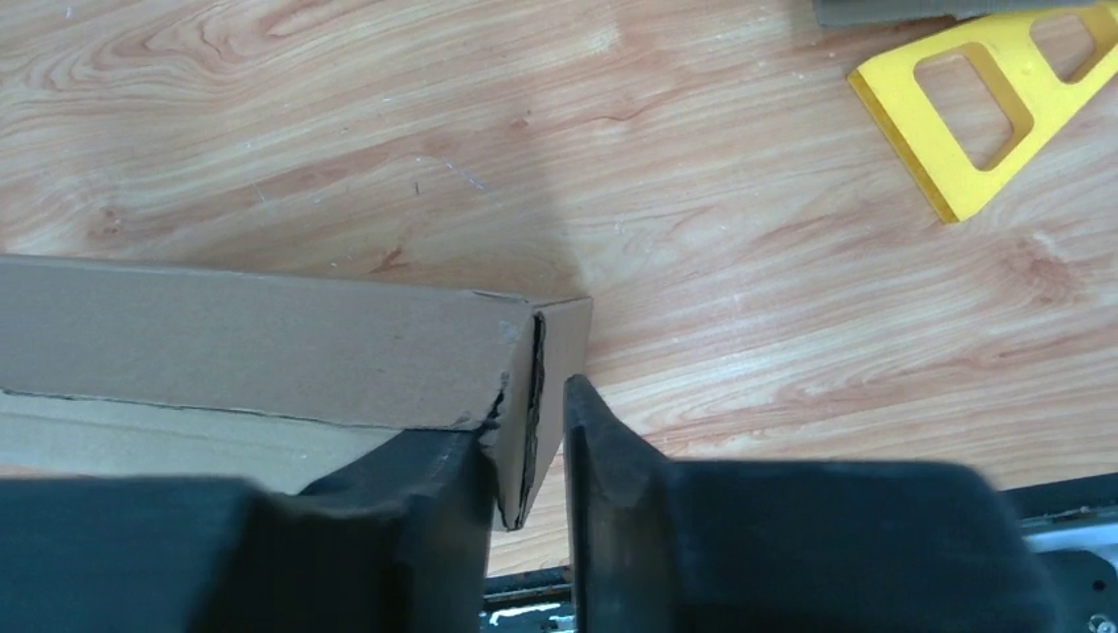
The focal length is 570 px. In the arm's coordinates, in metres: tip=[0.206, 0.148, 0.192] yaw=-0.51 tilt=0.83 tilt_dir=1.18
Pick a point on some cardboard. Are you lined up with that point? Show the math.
Cardboard: at (183, 369)
Going straight down, the gripper lands at: (584, 330)
Offset right in the picture ≈ -0.074 m
Offset up in the picture ≈ 0.007 m (measured in the arm's xy plane; from this camera angle, the point appears below the landing spot)
Picture right, in the arm's axes = (cos(yaw), sin(yaw)) = (cos(-0.51), sin(-0.51)) = (0.873, -0.488)
Picture up, in the arm's axes = (-sin(yaw), cos(yaw)) = (0.488, 0.873)
Move = offset right · picture right + offset up · picture up = -0.074 · (0.873, -0.488) + 0.007 · (0.488, 0.873) = (-0.061, 0.042) m
Target = tip + move = (0.206, 0.148) + (-0.061, 0.042) = (0.145, 0.190) m
Distance to move = √((-0.061)² + 0.042²) = 0.074 m
Lined up (within 0.02 m)? 0.074 ≥ 0.02, so no
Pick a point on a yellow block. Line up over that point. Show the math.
Yellow block: at (1042, 99)
Going straight down, the gripper lands at: (584, 330)
Offset right in the picture ≈ 0.227 m
Offset up in the picture ≈ 0.115 m
Picture right, in the arm's axes = (cos(yaw), sin(yaw)) = (cos(-0.51), sin(-0.51)) = (0.873, -0.488)
Picture up, in the arm's axes = (-sin(yaw), cos(yaw)) = (0.488, 0.873)
Move = offset right · picture right + offset up · picture up = 0.227 · (0.873, -0.488) + 0.115 · (0.488, 0.873) = (0.254, -0.010) m
Target = tip + move = (0.206, 0.148) + (0.254, -0.010) = (0.460, 0.138) m
Distance to move = √(0.254² + (-0.010)²) = 0.254 m
Lined up before moving (within 0.02 m)? 0.254 ≥ 0.02, so no
